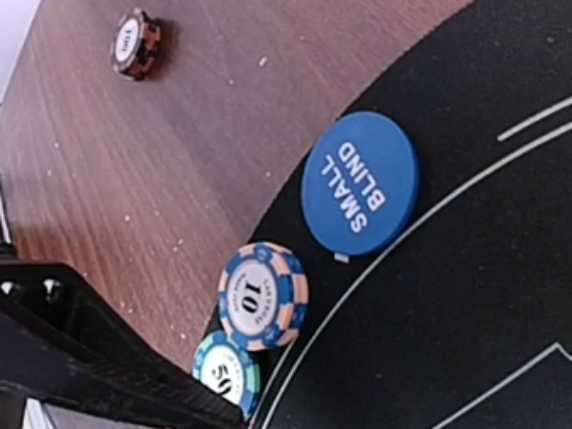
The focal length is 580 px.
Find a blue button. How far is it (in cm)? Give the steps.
Position in the image: (358, 183)
Edge pixels: (360, 112), (360, 255)
Size in pixels = 255 - 112 = 143 px
True size ~ 4.9 cm
Depth = focal length * true size / size in pixels = 580 * 4.9 / 143 = 19.9 cm
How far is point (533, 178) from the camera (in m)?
0.142
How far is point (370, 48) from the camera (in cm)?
19.2
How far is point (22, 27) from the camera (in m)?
0.587
